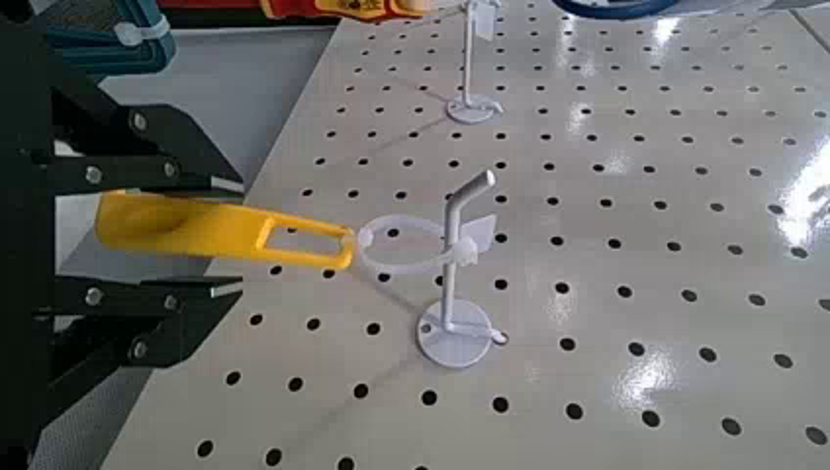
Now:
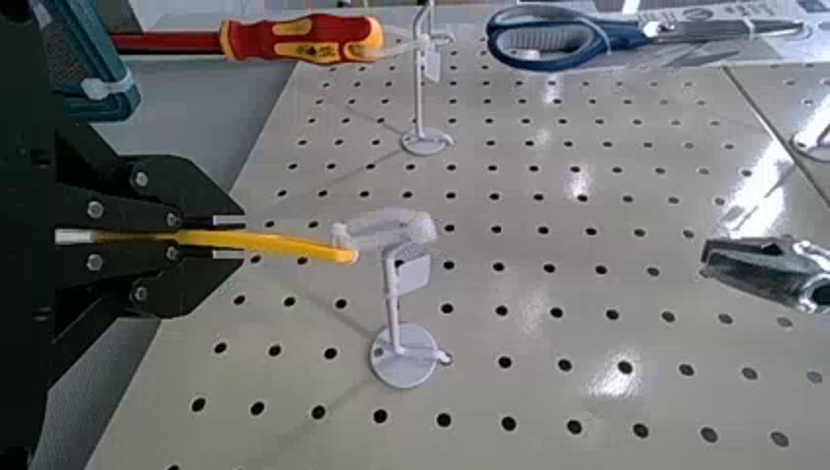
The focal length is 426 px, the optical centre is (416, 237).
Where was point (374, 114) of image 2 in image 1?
[417, 82]
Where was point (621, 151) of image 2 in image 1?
[691, 120]
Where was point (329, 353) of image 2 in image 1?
[372, 328]
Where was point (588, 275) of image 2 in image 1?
[659, 252]
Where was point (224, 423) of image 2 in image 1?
[260, 399]
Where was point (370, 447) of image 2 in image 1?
[420, 429]
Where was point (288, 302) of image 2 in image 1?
[327, 274]
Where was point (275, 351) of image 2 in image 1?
[313, 325]
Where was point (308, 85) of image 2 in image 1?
[346, 53]
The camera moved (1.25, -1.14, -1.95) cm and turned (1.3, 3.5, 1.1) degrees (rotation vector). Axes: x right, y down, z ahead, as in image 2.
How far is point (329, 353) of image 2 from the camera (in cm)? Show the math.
Match in image 1: (372, 328)
Lens distortion: small
Corrected for the turn = (372, 328) rotated by (-1.3, -3.5, -1.1) degrees = (347, 340)
Shift in x = 347 − 329 = 18 px
Pixels from centre = 347 − 416 = -69 px
Depth = (focal length × move right − pixels from centre × move ahead) / shift = (426 × 1.25 − (-69) × (-1.95)) / 18 = (532.5 − 134.55) / 18 = 397.95 / 18 = 22.1 cm
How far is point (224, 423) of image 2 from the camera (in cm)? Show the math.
Match in image 1: (260, 399)
Lens distortion: small
Corrected for the turn = (260, 399) rotated by (-1.3, -3.5, -1.1) degrees = (232, 418)
Shift in x = 232 − 224 = 8 px, too small to triangulate
Depth ≈ 19.2 cm
